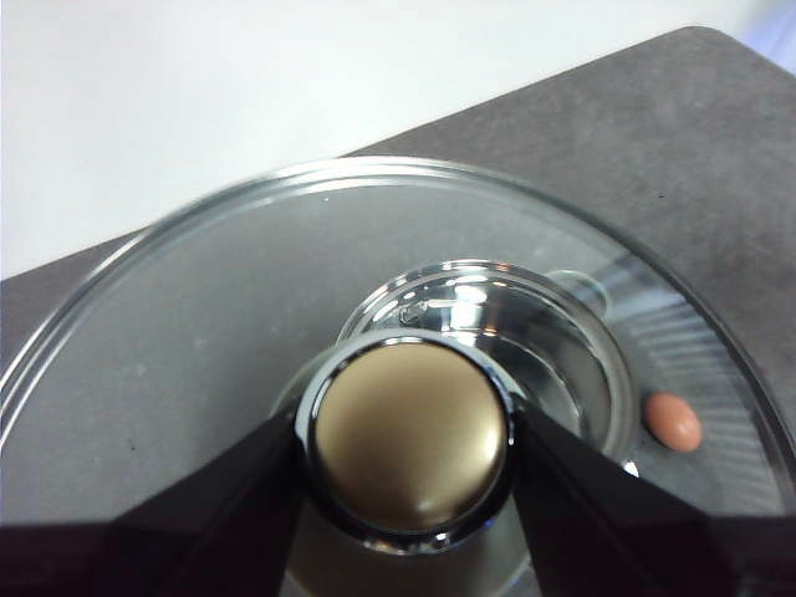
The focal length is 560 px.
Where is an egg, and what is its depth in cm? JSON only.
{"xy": [672, 422], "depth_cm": 52.0}
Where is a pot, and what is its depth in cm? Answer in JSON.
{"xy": [547, 337], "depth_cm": 51.0}
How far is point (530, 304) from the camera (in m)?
0.499
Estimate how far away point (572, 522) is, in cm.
8.9
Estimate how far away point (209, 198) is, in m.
0.242
